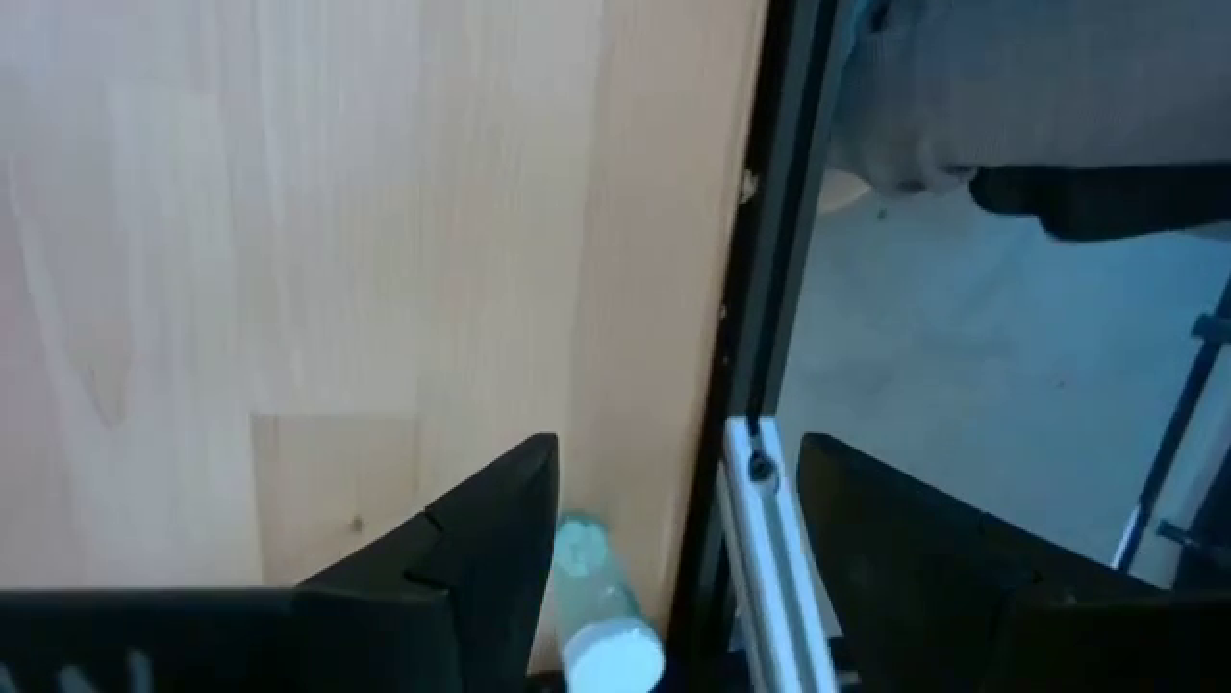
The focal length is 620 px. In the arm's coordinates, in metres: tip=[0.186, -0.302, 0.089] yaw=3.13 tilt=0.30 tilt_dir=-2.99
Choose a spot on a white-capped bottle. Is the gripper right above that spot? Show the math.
White-capped bottle: at (601, 613)
Spot straight below the gripper: (567, 327)
Offset right in the picture ≈ -0.002 m
Offset up in the picture ≈ -0.070 m
Picture right, in the arm's axes = (cos(yaw), sin(yaw)) = (cos(3.13), sin(3.13)) = (-1.000, 0.012)
Picture up, in the arm's axes = (-sin(yaw), cos(yaw)) = (-0.012, -1.000)
Move = offset right · picture right + offset up · picture up = -0.002 · (-1.000, 0.012) + (-0.070) · (-0.012, -1.000) = (0.003, 0.070) m
Goal = tip + move = (0.186, -0.302) + (0.003, 0.070) = (0.189, -0.232) m
Distance to move = √(0.003² + 0.070²) = 0.070 m
Lined up (within 0.02 m)? 0.070 ≥ 0.02, so no
